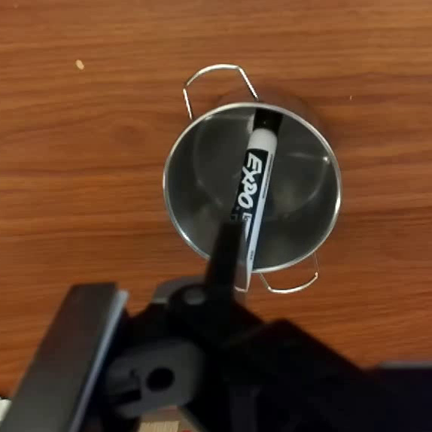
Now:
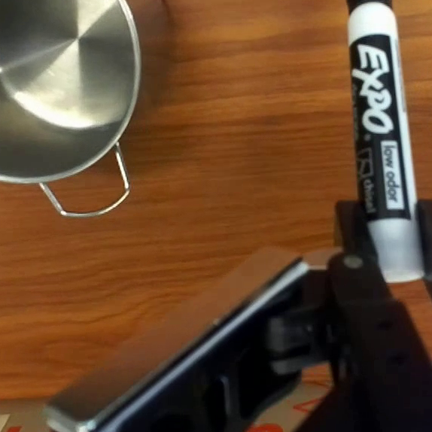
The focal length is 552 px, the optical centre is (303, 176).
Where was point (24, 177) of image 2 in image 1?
[252, 268]
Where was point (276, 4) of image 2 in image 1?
[407, 134]
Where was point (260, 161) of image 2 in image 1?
[384, 239]
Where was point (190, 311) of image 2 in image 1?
on the gripper
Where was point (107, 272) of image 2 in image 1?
hidden
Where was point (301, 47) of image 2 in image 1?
[422, 162]
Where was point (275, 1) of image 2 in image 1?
[406, 131]
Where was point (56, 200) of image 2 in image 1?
hidden
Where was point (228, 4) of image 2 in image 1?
[372, 133]
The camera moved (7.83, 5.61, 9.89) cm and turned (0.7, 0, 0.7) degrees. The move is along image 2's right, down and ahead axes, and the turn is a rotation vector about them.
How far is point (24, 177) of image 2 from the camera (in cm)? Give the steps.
Same point in image 1: (252, 268)
Lens distortion: small
With the camera's turn undone = (252, 268) rotated by (-0.7, 0, -0.7) degrees = (253, 276)
Shift in x = 253 - 24 = 229 px
Pixels from centre = 253 - 303 = -50 px
Depth = (focal length * move right - pixels from centre * move ahead) / shift = (552 * 7.83 - (-50) * 9.89) / 229 = (4322.16 - (-494.5)) / 229 = 4816.66 / 229 = 21.0 cm
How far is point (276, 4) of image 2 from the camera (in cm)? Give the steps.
Same point in image 1: (407, 134)
Lens distortion: small
With the camera's turn undone = (407, 134) rotated by (-0.7, 0, -0.7) degrees = (406, 140)
Shift in y = 140 - 4 = 136 px
Pixels from centre = 140 - 176 = -36 px
Depth = (focal length * move down - pixels from centre * move ahead) / shift = (552 * 5.61 - (-36) * 9.89) / 136 = (3096.72 - (-356.04)) / 136 = 3452.76 / 136 = 25.4 cm
